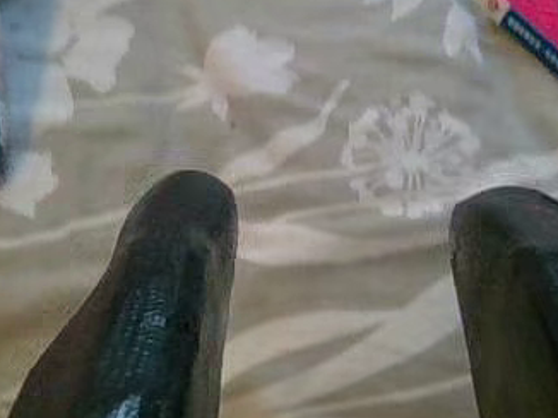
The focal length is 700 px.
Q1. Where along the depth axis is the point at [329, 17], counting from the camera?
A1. The camera is separated from the point at [329, 17] by 324 mm.

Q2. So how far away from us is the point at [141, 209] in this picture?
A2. The camera sees the point at [141, 209] at a depth of 92 mm.

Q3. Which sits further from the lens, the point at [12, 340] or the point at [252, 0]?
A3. Of the point at [252, 0] and the point at [12, 340], the camera is farther from the point at [252, 0].

